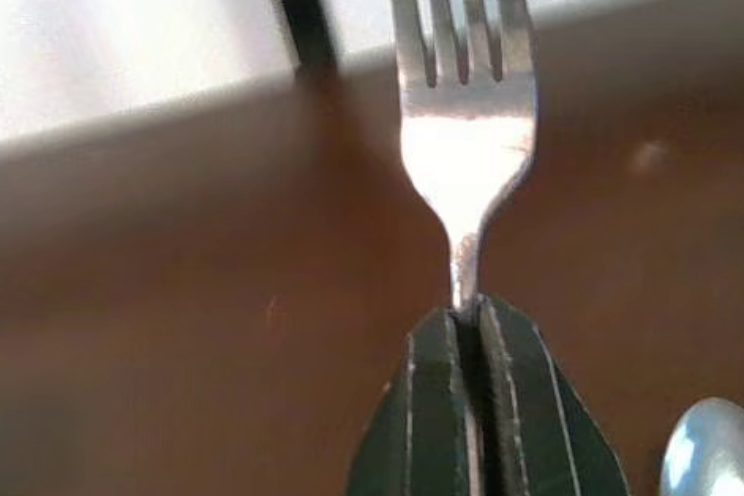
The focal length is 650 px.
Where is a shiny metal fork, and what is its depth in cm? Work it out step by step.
Pixel: (466, 92)
Opposite edges: (400, 95), (534, 84)
Apparent size = sqrt((534 - 400)**2 + (95 - 84)**2) = 134 px
Physical size ~ 2.6 cm
Distance = focal length * physical size / apparent size = 650 * 2.6 / 134 = 12.6 cm
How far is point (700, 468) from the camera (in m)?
0.198
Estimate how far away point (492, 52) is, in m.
0.124
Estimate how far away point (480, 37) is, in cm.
12.4
